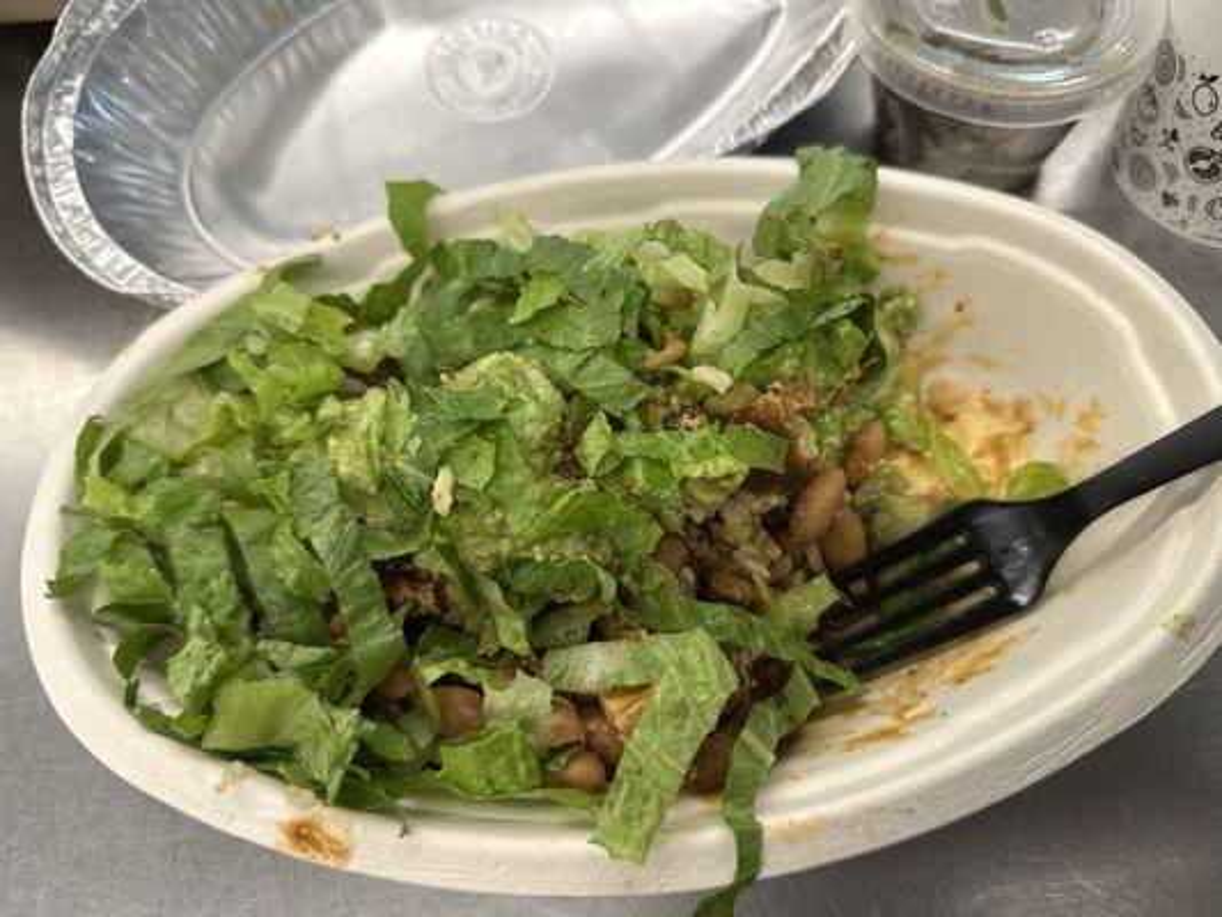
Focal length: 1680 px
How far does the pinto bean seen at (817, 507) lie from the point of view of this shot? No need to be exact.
303 mm

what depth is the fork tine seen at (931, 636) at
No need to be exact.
299 mm

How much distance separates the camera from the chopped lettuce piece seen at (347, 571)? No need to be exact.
285 mm

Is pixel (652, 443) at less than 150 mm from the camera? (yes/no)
no

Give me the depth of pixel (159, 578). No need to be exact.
294 mm

